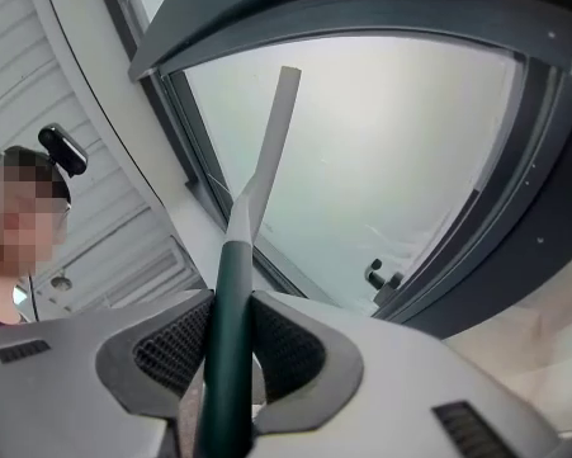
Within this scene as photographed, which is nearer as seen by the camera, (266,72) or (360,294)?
(266,72)

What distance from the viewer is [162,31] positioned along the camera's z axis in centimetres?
19.7

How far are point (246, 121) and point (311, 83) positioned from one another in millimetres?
248

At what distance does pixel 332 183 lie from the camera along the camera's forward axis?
38.8 cm

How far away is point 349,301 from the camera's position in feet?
2.171

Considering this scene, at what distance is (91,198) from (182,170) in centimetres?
87.5

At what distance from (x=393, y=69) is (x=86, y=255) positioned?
2420 millimetres

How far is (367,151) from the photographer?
0.285m

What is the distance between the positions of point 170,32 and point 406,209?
1.653 ft

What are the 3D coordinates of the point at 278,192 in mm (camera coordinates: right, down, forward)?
(-21, -111, 578)

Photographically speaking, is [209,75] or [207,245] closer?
[209,75]

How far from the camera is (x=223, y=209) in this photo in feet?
2.948

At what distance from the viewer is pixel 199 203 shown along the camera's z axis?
1287 mm

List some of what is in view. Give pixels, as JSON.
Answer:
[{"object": "blade", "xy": [265, 161]}]

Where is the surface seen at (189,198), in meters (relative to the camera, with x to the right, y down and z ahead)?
(-0.740, -0.227, 1.337)

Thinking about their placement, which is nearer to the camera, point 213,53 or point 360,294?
point 213,53

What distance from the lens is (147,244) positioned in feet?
5.775

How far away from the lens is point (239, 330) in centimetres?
9.6
